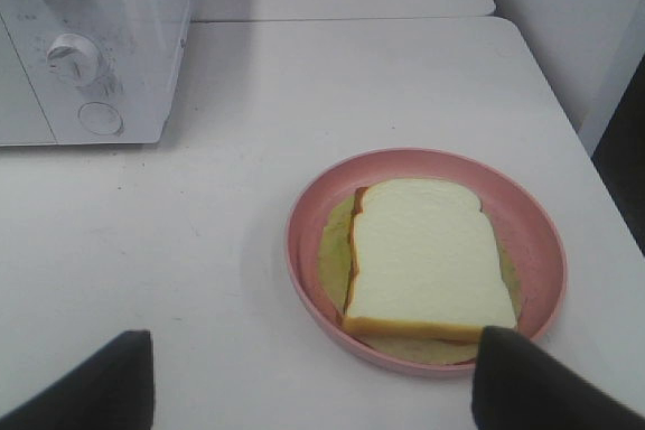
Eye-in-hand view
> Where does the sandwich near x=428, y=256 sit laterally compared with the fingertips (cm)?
8.4 cm right
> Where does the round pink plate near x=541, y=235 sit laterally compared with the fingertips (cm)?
18.3 cm right
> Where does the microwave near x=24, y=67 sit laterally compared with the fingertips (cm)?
22.6 cm left
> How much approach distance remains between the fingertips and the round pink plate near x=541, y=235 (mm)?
301 mm
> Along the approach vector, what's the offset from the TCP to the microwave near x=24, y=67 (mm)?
373 mm
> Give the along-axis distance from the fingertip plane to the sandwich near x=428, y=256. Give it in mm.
248 mm
